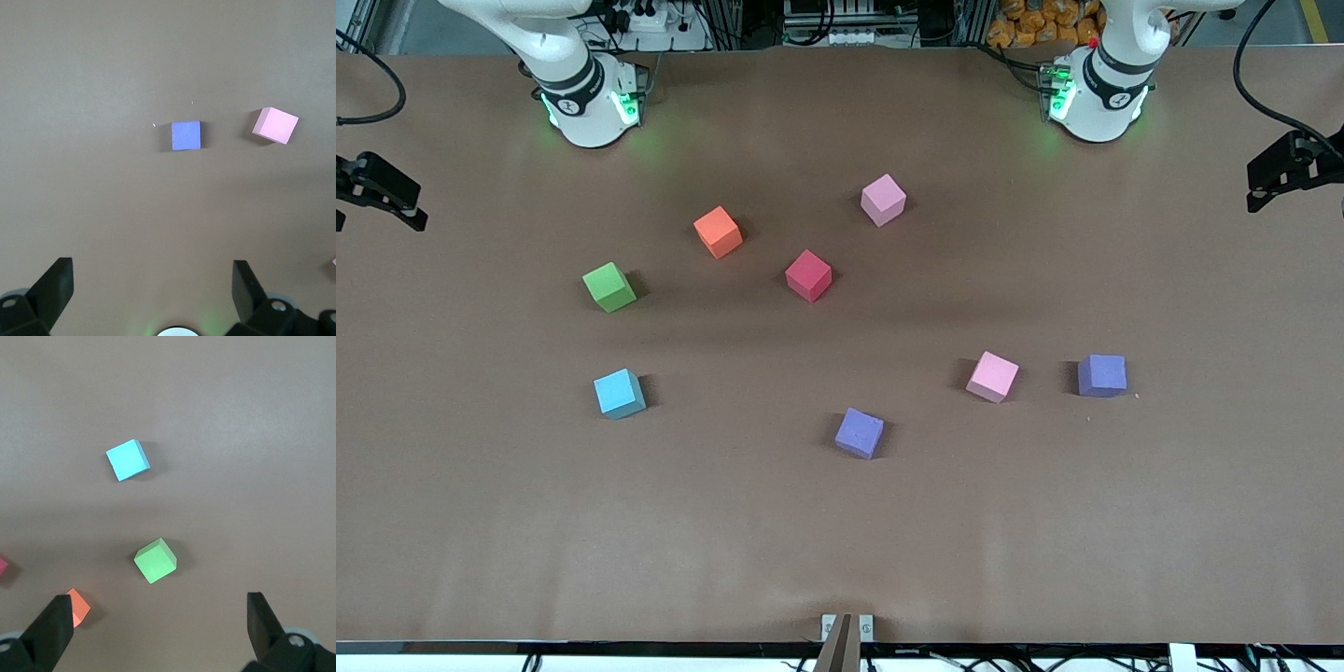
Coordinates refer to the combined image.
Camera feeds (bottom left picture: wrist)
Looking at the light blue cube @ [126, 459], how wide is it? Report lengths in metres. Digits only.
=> 0.065
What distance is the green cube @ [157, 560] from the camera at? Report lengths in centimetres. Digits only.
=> 57.7
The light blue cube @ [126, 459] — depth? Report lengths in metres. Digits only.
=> 0.559
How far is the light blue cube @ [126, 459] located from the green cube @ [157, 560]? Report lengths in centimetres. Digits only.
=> 20.2
